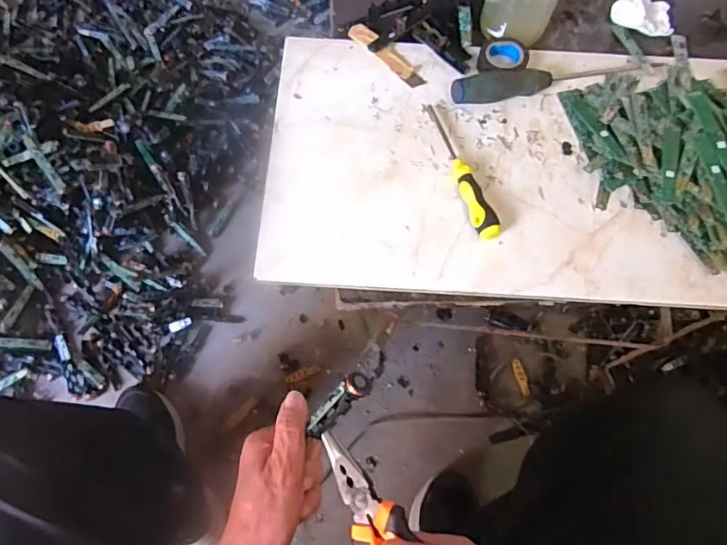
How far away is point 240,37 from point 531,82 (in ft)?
2.467

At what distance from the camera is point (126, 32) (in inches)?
41.04

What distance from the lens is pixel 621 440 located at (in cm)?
46.5

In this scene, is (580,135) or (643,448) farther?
(580,135)

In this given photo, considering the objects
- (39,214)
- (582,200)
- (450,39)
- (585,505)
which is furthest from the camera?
(39,214)

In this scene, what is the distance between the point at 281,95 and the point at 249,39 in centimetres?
64.7

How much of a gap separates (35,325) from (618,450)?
0.851m

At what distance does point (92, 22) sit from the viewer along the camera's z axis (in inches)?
41.65

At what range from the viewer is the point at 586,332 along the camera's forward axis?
897 millimetres

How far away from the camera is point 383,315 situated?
893 millimetres

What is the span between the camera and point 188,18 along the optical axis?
107.8cm

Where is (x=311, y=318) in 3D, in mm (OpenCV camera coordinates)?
(-91, 79, 890)

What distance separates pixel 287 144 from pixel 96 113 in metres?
0.606

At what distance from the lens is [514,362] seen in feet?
2.894

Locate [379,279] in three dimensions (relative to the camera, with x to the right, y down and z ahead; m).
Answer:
(0.014, 0.006, 0.464)

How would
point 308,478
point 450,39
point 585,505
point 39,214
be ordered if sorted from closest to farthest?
1. point 308,478
2. point 585,505
3. point 450,39
4. point 39,214

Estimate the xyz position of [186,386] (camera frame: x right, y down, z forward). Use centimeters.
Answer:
(-28.8, 18.4, 83.0)

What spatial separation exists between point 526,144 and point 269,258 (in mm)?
283

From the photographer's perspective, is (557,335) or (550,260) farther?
(557,335)

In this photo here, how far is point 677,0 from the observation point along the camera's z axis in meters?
0.608

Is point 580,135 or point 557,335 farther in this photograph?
point 557,335

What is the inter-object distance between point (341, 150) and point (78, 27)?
2.901 feet

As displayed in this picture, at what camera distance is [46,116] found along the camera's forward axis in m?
0.811
